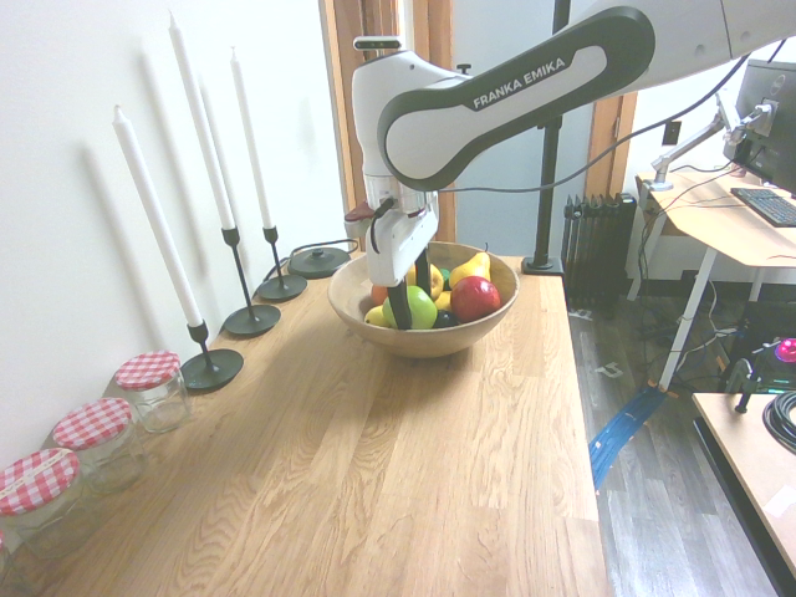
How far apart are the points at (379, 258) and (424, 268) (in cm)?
16.0
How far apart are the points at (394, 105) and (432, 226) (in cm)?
27.0
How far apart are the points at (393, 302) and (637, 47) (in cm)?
39.8
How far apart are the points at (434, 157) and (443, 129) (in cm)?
2.6
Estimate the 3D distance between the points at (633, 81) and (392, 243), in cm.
29.1
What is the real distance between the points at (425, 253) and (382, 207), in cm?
15.3
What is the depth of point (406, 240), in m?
0.63
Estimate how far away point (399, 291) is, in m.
0.65
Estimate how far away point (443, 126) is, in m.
0.45
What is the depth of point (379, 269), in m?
0.60
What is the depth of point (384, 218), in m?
0.60
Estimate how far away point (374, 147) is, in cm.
58.4
